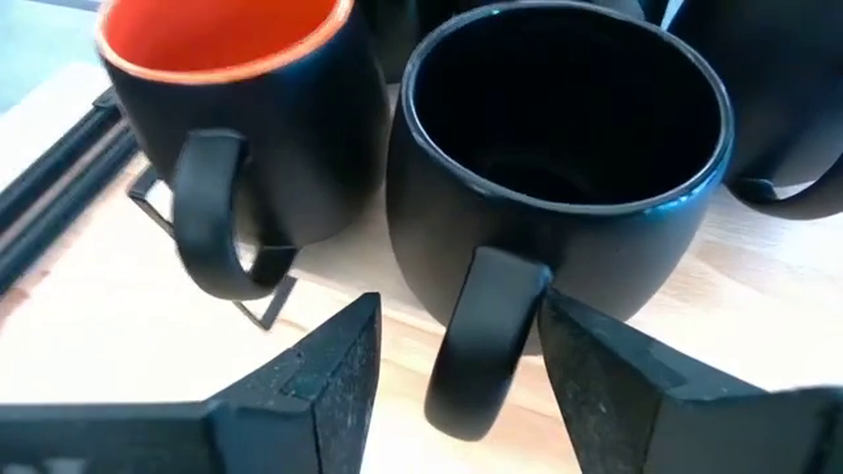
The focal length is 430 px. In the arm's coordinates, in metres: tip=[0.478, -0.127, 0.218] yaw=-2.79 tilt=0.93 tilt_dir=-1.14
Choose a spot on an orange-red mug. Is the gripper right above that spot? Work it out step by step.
Orange-red mug: pixel (225, 91)
Where the gripper would land: (464, 310)
Offset right in the picture ≈ -0.065 m
Offset up in the picture ≈ 0.059 m
Picture right, in the arm's axes = (cos(yaw), sin(yaw)) = (cos(-2.79), sin(-2.79)) = (-0.939, -0.344)
Picture up, in the arm's axes = (-sin(yaw), cos(yaw)) = (0.344, -0.939)
Move = offset right × picture right + offset up × picture up = -0.065 × (-0.939, -0.344) + 0.059 × (0.344, -0.939) = (0.081, -0.033) m
Target = tip + move = (0.478, -0.127) + (0.081, -0.033) = (0.559, -0.160) m
Distance to move = √(0.081² + (-0.033)²) = 0.087 m
Lined up (within 0.02 m)? 0.087 ≥ 0.02, so no
